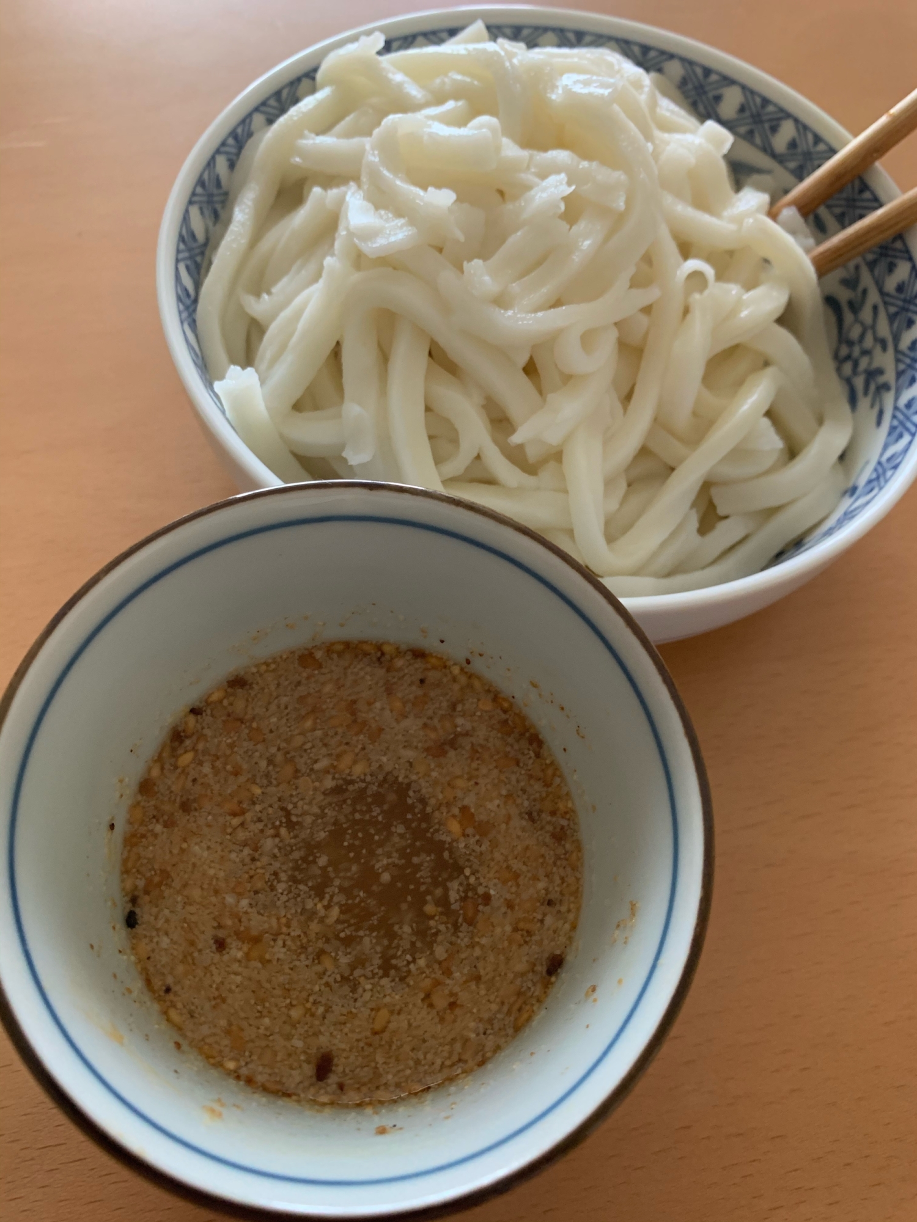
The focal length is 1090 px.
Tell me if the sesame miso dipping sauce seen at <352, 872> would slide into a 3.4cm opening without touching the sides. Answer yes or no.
no
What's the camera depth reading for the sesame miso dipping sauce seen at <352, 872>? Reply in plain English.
From the viewpoint of this photo, the sesame miso dipping sauce seen at <352, 872> is 20.5cm away.
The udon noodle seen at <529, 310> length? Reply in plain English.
The overall length of the udon noodle seen at <529, 310> works out to 13.9cm.
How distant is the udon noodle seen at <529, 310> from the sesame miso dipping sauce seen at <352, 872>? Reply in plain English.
Measured point to point, the sesame miso dipping sauce seen at <352, 872> and the udon noodle seen at <529, 310> are 11.4cm apart.
